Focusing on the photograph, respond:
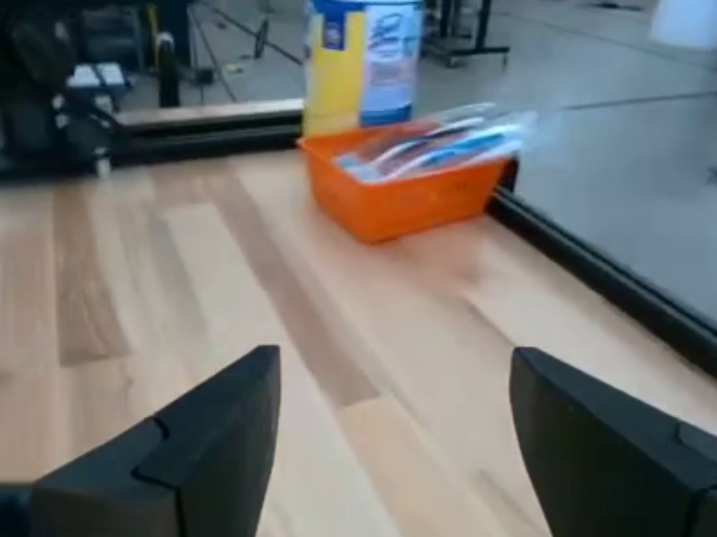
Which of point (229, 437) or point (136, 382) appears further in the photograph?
point (136, 382)

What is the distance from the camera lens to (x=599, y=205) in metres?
2.597

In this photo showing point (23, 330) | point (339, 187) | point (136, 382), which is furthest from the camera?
point (339, 187)

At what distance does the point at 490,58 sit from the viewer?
4817mm

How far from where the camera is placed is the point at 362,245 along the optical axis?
464 mm

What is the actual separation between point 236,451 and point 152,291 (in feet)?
1.117

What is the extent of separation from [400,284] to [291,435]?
161 millimetres

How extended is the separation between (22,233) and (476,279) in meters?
0.360

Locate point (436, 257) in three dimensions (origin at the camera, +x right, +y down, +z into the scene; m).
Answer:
(0.061, -0.008, 0.456)

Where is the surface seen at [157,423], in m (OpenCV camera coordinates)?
(-0.026, 0.020, 0.072)

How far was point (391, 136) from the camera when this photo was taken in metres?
0.522

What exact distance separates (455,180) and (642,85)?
4658 mm

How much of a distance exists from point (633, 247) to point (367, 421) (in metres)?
2.284

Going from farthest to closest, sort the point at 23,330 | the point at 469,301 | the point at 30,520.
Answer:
the point at 469,301 > the point at 23,330 > the point at 30,520

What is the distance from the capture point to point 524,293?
1.390 ft

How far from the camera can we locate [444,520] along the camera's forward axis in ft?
0.853

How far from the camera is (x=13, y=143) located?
20.49 inches

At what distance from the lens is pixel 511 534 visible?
0.257 m

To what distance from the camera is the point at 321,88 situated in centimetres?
53.3

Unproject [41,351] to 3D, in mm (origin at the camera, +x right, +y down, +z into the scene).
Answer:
(-189, 49, 333)

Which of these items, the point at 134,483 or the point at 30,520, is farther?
the point at 134,483

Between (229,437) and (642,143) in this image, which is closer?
(229,437)

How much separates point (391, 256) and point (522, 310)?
10.9cm
